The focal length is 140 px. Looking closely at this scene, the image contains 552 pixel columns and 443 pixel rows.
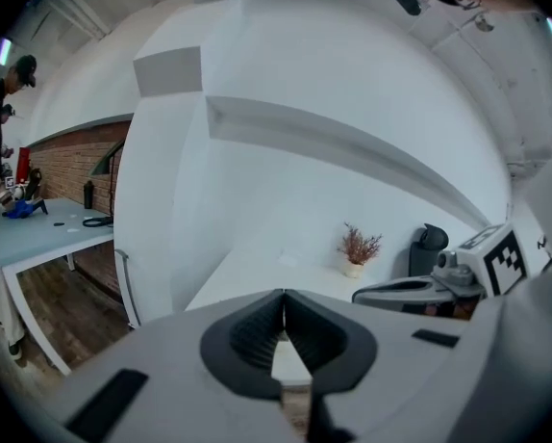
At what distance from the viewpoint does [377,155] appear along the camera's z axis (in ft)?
2.294

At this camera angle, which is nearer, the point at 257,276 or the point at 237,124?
the point at 257,276

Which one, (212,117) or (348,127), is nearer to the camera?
(348,127)

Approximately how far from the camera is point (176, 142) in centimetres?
49.7

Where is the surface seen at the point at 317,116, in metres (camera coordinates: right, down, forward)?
(0.177, -0.463, 0.534)

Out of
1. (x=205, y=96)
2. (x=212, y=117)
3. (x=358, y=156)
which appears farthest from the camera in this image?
(x=358, y=156)

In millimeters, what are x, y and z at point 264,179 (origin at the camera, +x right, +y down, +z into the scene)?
(-57, -209, 709)

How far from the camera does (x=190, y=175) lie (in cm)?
60.7

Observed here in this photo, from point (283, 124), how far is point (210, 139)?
38.9 cm

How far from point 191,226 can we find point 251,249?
1.107 feet

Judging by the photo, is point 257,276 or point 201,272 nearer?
point 257,276

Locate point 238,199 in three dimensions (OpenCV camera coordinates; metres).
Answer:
(-0.192, -0.109, 0.720)

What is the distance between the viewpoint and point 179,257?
0.633 metres

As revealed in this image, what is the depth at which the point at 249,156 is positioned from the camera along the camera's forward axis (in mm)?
691

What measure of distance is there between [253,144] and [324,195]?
1.474 feet

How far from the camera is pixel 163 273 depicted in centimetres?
56.7

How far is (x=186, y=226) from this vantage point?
2.157 ft

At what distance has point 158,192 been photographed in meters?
0.521

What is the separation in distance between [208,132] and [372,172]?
92.7cm

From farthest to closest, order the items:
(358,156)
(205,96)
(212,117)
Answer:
(358,156) > (212,117) > (205,96)

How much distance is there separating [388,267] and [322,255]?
0.515 m

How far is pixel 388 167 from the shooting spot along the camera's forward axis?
0.710 metres

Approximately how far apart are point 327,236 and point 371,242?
0.239m
